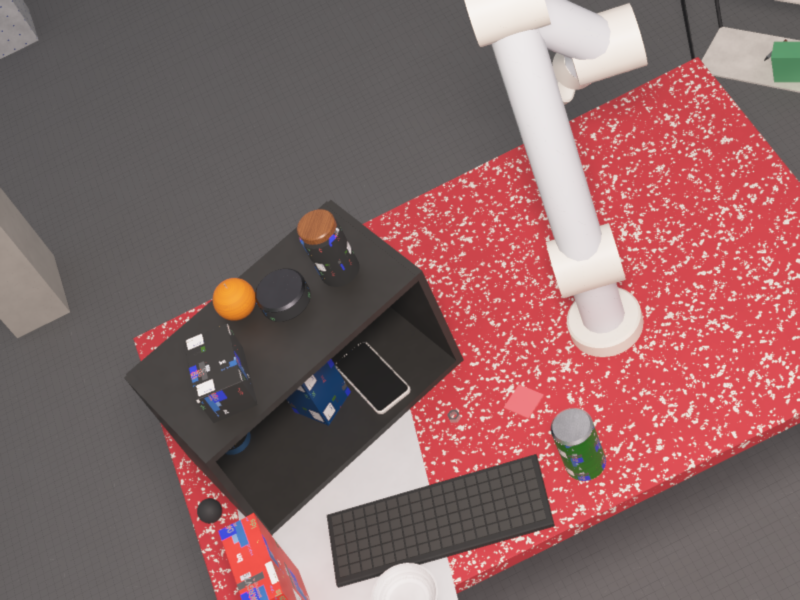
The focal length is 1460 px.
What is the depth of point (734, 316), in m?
2.398
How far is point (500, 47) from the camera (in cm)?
202.7
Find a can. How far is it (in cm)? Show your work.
Position in the image: (578, 444)
Opposite edges: (559, 452), (597, 437)
Size in pixels = √((597 - 559)² + (452 - 437)²) = 41 px
Real size ≈ 6.2 cm
Depth = focal length · real size / size in pixels = 1460 · 6.2 / 41 = 220.8 cm
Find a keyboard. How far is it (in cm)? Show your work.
Position in the image: (439, 520)
Opposite edges: (331, 551), (545, 490)
Size in pixels = √((545 - 331)² + (551 - 490)²) = 223 px
Real size ≈ 35.5 cm
Depth = focal length · real size / size in pixels = 1460 · 35.5 / 223 = 232.4 cm
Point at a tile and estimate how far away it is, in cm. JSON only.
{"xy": [523, 401], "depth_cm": 241.7}
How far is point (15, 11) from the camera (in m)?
4.638
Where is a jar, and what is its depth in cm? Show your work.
Position in the image: (328, 248)
Opposite edges: (310, 257), (346, 238)
Size in pixels = √((346 - 310)² + (257 - 238)²) = 41 px
Real size ≈ 6.4 cm
Depth = focal length · real size / size in pixels = 1460 · 6.4 / 41 = 227.9 cm
